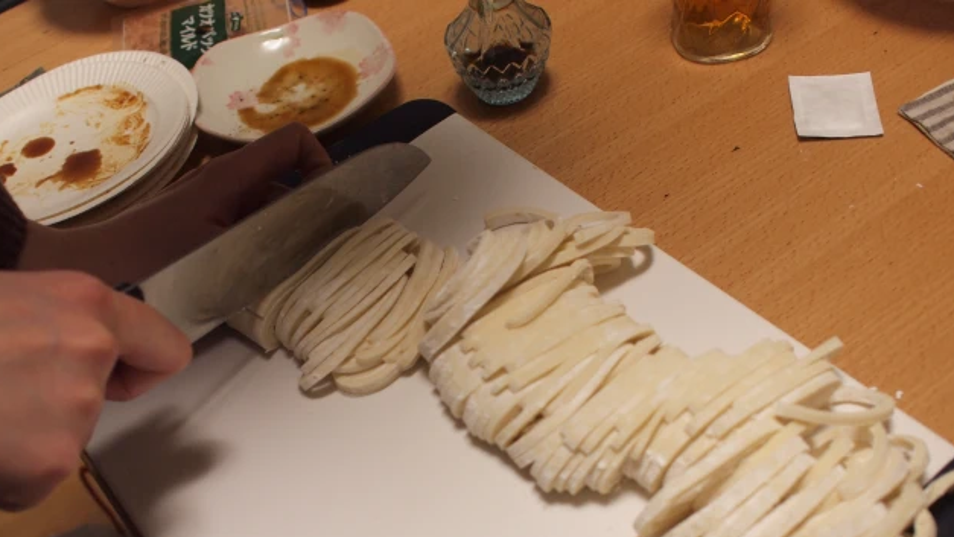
(1) Please report how much more distance separates the camera from the stacked plate at (85, 136) than from the kitchen knife at (279, 241).
Solution: 0.167 m
(2) Distance, the kitchen knife at (279, 241) to the point at (228, 347)?
Solution: 0.072 m
(3) Depth of the white paper napkin from the viewer?
Solution: 0.765 m
(4) Between the point at (228, 347) and the point at (58, 457), which is nearer the lens?
Solution: the point at (58, 457)
(5) What distance is there between the stacked plate at (85, 136) and the white paper napkin at (836, 105)?
Solution: 0.528 m
(6) Work out whether the point at (203, 134) or the point at (732, 288) is the more distant one.
Solution: the point at (203, 134)
(7) How far is the point at (203, 134) to the point at (732, 288)?
Solution: 0.413 m
